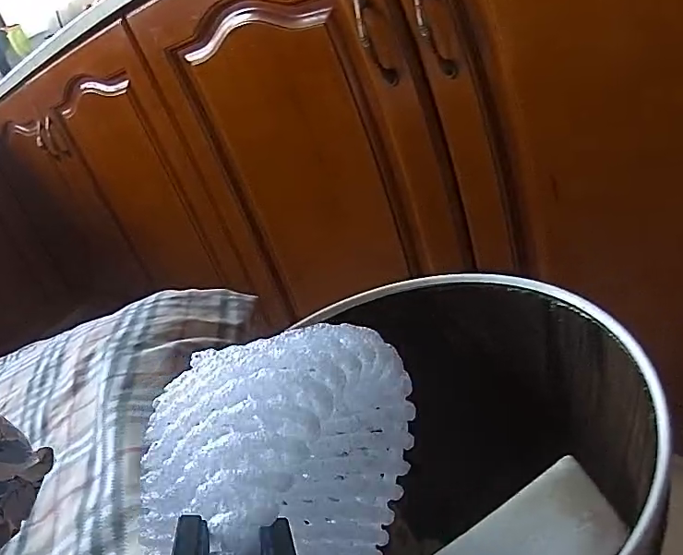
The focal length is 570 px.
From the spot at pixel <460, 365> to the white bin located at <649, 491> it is 5.7 inches.
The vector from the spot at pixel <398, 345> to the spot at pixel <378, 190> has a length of 18.1 inches.
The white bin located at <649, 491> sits 6.2 inches from the camera.
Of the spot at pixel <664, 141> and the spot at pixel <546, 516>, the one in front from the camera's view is the spot at pixel <546, 516>.
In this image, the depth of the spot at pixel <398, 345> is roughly 11.7 inches.
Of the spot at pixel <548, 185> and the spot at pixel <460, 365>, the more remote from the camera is the spot at pixel <548, 185>.
